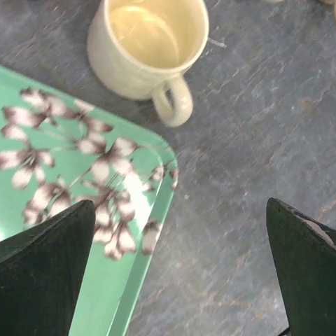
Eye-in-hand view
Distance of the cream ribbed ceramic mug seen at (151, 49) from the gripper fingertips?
About 23.1cm straight-line.
